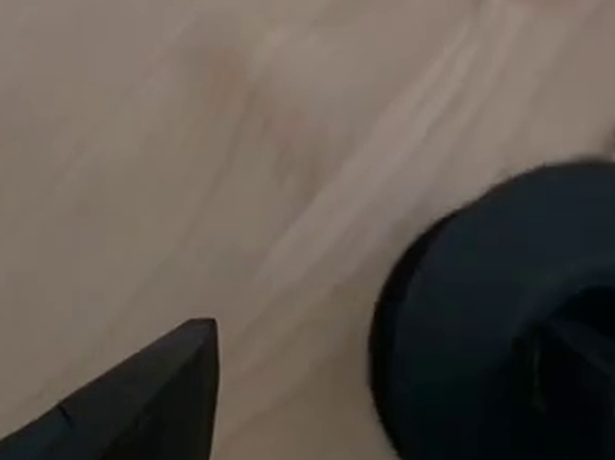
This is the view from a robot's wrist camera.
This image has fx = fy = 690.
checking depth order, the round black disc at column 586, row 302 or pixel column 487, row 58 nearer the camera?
round black disc at column 586, row 302
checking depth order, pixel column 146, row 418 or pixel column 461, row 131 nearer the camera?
pixel column 146, row 418
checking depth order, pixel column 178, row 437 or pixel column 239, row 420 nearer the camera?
pixel column 178, row 437
